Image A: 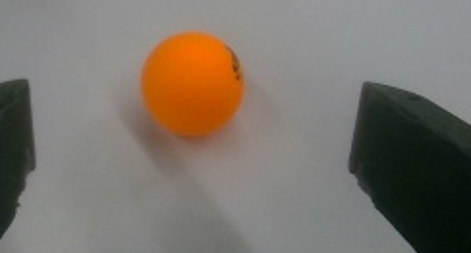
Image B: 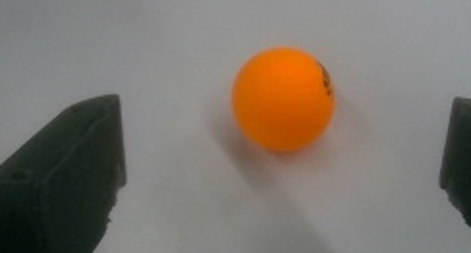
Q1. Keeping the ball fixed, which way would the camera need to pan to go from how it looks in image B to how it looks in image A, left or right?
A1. right

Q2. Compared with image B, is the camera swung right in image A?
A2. yes

